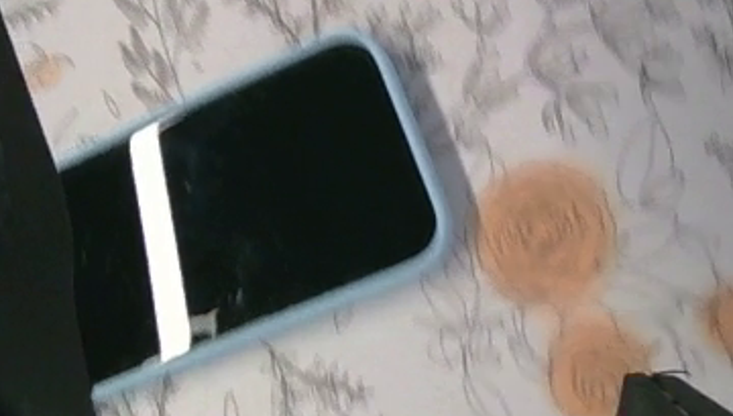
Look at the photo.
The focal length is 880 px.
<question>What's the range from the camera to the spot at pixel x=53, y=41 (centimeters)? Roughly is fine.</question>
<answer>30</answer>
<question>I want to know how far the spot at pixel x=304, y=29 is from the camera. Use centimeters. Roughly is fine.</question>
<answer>27</answer>
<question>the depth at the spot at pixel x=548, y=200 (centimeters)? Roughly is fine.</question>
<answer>25</answer>
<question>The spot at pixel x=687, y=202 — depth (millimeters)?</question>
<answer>238</answer>
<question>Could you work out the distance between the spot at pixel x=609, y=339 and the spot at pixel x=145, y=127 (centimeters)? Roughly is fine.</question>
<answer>15</answer>
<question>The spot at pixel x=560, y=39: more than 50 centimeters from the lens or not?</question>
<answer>no</answer>
